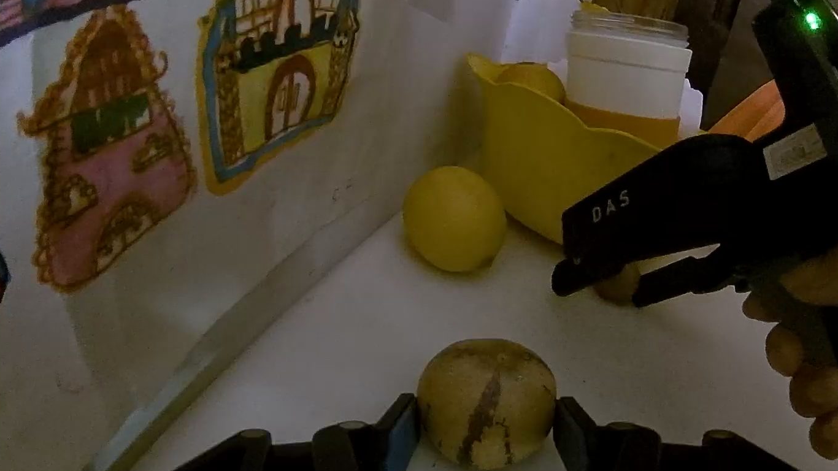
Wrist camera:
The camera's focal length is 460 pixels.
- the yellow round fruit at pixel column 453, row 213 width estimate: 2 in
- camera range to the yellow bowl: 10 in
